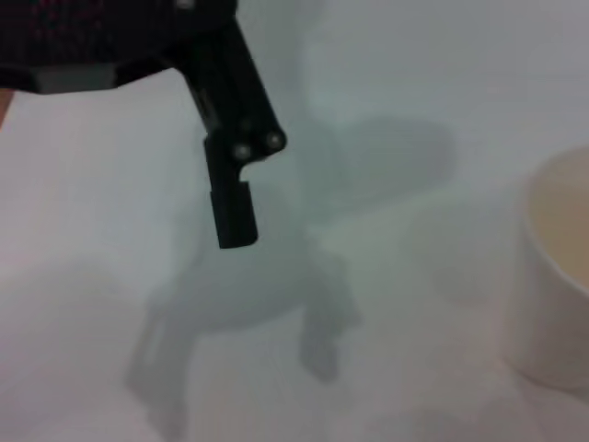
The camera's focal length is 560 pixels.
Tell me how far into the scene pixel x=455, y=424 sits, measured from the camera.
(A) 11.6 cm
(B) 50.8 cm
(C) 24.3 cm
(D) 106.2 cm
C

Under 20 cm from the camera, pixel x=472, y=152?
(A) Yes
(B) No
B

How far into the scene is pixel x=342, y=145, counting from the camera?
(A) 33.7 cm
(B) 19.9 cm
A

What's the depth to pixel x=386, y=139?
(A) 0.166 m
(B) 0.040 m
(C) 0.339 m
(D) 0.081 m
C

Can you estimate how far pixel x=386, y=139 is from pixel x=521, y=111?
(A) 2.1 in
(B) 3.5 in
B

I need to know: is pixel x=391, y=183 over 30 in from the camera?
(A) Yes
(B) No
B

